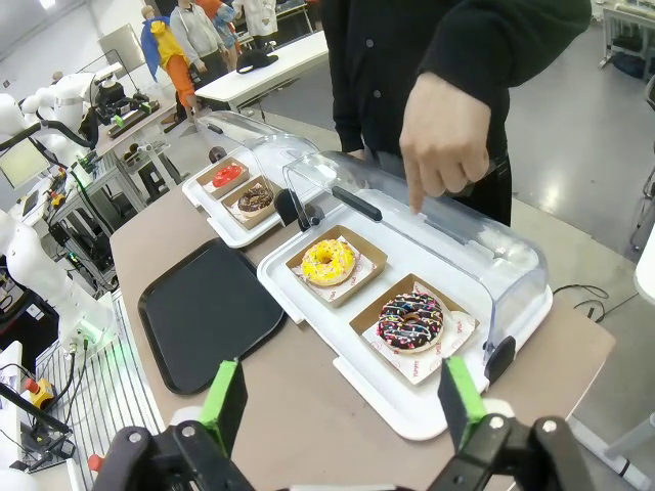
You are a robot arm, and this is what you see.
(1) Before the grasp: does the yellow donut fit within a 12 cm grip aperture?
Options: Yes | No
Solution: Yes
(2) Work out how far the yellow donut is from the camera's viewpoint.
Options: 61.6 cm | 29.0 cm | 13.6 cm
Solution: 61.6 cm
